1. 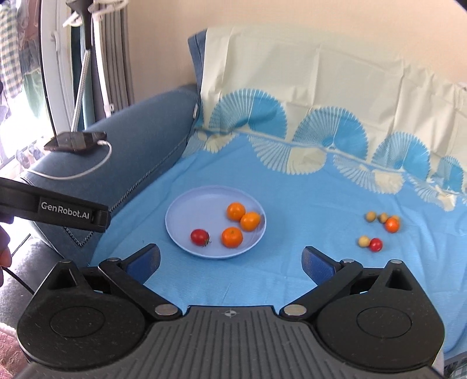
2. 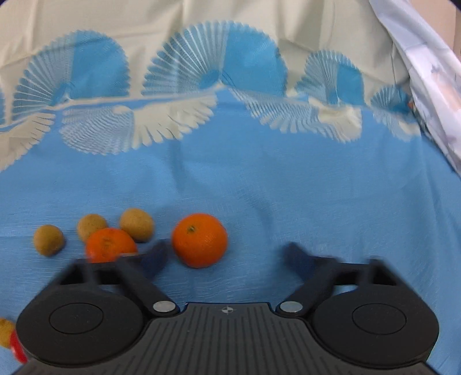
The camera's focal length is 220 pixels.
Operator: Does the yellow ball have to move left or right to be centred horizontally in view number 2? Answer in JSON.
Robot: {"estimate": "right"}
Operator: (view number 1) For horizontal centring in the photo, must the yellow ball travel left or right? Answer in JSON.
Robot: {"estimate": "left"}
